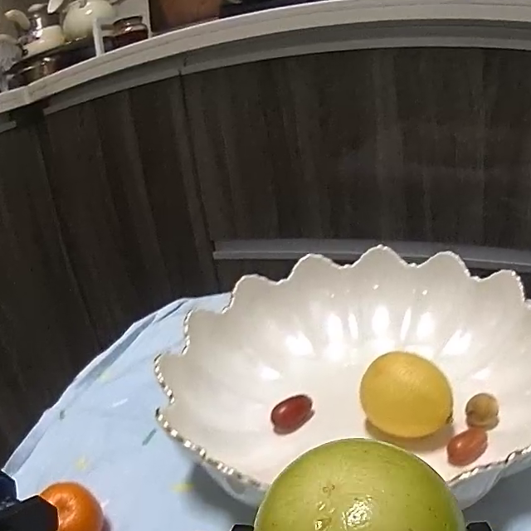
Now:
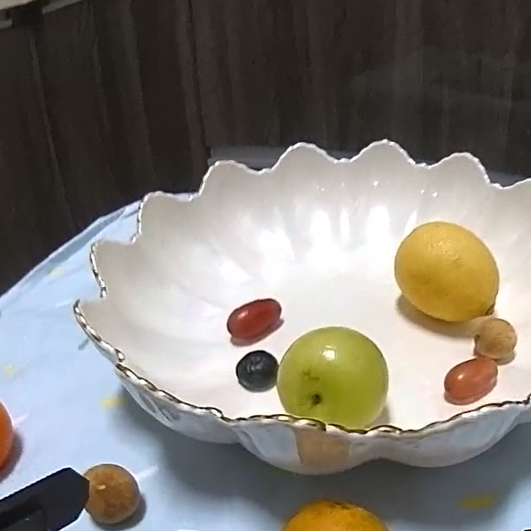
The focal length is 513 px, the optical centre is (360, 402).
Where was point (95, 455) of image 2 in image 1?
[180, 529]
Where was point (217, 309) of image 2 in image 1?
[259, 404]
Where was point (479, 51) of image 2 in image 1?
[451, 135]
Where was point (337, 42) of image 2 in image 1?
[323, 137]
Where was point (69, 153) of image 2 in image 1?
[79, 248]
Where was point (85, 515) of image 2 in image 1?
out of view
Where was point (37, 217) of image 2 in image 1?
[54, 310]
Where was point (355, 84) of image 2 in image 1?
[343, 175]
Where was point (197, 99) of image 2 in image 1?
[199, 195]
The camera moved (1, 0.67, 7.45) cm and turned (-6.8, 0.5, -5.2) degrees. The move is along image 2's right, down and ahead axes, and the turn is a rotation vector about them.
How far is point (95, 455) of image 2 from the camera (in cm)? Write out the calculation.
Match in image 1: (180, 529)
Lens distortion: too large to triangulate
Depth by eye: about 22.8 cm
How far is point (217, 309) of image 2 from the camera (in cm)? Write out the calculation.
Match in image 1: (259, 404)
Lens distortion: too large to triangulate
Depth by eye: about 30.1 cm
